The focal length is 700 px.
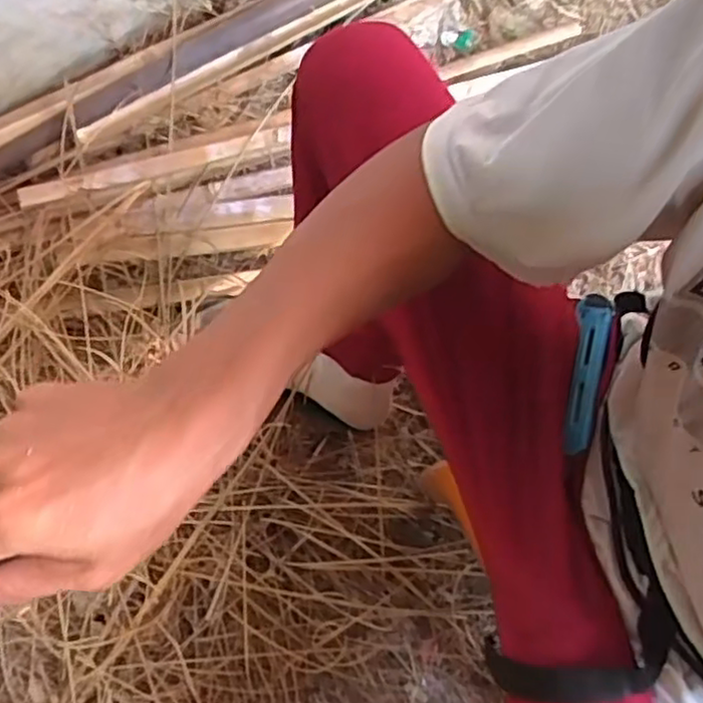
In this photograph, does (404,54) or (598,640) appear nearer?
(598,640)

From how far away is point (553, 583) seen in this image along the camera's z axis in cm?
47.5

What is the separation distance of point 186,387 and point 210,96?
0.717 metres

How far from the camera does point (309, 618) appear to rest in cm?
79.5

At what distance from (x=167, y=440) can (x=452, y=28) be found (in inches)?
34.16

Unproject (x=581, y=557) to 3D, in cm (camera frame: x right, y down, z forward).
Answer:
(16.0, 14.3, 48.6)

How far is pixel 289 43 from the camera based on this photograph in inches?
36.53

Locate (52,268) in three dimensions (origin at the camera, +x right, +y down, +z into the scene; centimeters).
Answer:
(-36.3, -10.1, 85.3)

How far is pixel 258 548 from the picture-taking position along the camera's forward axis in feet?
2.619

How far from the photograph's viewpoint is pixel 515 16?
98.0 cm

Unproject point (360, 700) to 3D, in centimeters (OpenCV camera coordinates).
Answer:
(1.0, 40.5, 81.4)

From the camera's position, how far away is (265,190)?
36.59 inches

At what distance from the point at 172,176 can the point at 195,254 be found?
105mm

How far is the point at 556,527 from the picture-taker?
0.488 meters

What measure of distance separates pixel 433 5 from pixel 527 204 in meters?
0.692

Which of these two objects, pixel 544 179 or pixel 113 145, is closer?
pixel 544 179

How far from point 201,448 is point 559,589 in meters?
0.286

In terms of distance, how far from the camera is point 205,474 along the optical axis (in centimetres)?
31.7

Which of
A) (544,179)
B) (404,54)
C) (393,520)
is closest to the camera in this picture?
(544,179)

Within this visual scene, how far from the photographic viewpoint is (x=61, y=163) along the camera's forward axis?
0.903 m

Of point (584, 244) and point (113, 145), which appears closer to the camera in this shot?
point (584, 244)

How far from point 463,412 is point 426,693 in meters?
0.487

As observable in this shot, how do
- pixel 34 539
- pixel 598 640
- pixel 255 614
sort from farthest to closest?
pixel 255 614
pixel 598 640
pixel 34 539
